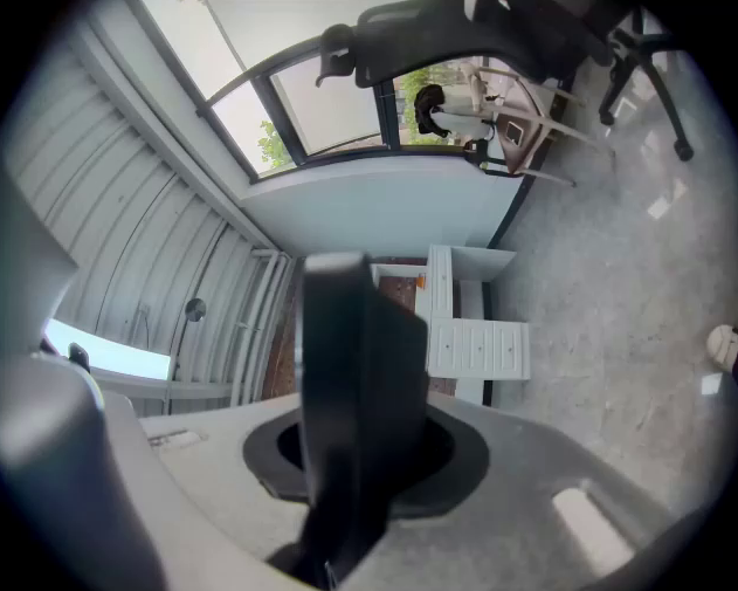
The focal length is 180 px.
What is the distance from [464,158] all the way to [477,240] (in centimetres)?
79.8

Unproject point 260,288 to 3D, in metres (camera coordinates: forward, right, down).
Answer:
(1.811, -1.229, -0.080)

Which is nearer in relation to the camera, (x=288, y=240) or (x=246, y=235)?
(x=246, y=235)

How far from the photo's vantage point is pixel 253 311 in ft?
5.666

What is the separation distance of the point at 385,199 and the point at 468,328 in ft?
3.830

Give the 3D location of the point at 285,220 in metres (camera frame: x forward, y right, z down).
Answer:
(1.753, -0.913, -0.824)

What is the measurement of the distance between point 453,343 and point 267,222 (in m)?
2.224

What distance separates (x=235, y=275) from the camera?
1846 millimetres

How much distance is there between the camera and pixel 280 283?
2150 millimetres

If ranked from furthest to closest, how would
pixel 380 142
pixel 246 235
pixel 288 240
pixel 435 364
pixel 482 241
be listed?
pixel 288 240, pixel 246 235, pixel 482 241, pixel 380 142, pixel 435 364

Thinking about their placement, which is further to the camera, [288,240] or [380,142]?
[288,240]

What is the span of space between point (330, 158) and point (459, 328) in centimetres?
166.5

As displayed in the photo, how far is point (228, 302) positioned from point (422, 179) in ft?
7.649

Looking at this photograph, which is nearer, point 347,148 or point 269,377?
point 347,148

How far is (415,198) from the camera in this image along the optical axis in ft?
4.190

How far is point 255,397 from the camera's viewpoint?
1730 mm

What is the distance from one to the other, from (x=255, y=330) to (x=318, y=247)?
127.5 centimetres

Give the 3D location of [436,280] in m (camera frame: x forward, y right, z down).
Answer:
(1.225, 0.490, -0.110)

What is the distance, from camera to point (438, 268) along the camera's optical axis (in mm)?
1252

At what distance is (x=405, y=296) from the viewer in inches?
75.98

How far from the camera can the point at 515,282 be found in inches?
47.13

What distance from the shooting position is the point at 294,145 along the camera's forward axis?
116.0 centimetres

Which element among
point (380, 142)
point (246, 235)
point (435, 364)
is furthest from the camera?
point (246, 235)
